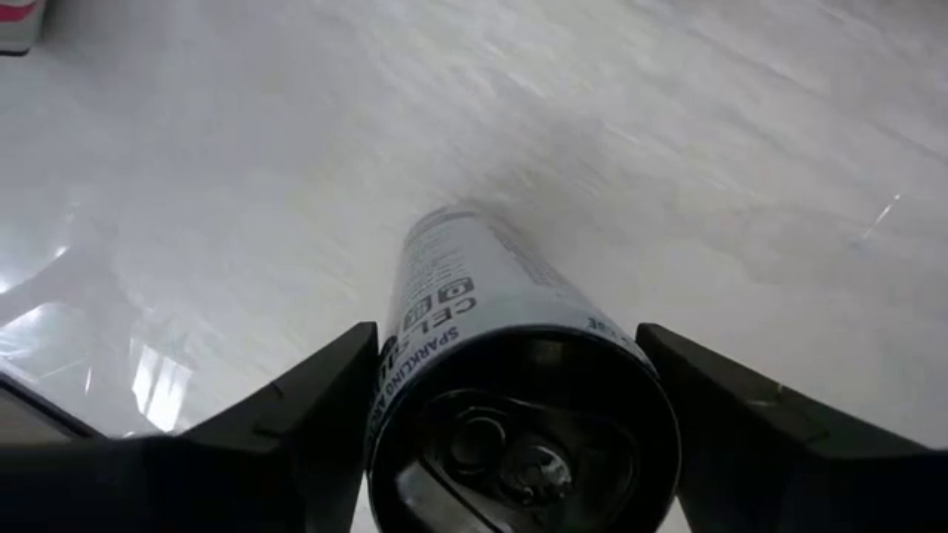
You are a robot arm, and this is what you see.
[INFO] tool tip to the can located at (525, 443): 3cm
